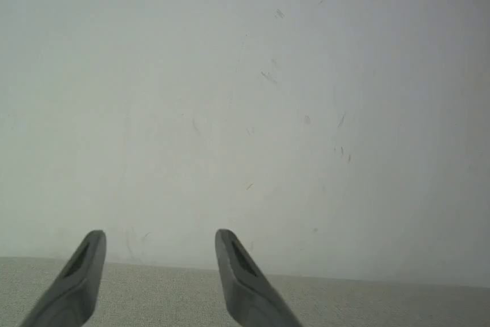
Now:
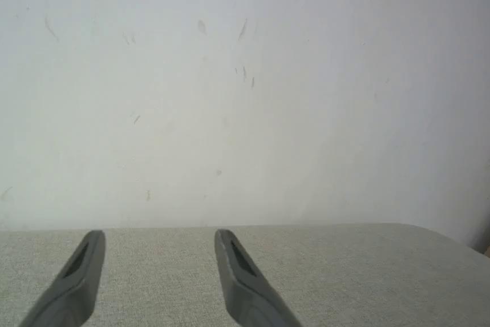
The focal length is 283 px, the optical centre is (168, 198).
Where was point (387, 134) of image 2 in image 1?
[484, 199]
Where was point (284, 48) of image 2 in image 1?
[376, 128]
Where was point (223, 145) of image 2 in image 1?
[319, 206]
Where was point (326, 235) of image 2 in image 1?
[420, 294]
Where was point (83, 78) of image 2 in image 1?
[211, 156]
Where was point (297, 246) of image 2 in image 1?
[391, 301]
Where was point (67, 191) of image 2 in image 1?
[188, 237]
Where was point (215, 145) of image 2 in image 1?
[312, 206]
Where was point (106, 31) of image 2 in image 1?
[231, 124]
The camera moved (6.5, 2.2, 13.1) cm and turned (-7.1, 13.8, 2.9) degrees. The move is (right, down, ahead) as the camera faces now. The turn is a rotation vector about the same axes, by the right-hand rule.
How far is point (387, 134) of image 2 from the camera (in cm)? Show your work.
Match in image 1: (484, 199)
Lens distortion: too large to triangulate
Depth ≈ 53.5 cm
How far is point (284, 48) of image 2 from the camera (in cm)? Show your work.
Match in image 1: (376, 128)
Lens distortion: too large to triangulate
Depth ≈ 42.5 cm
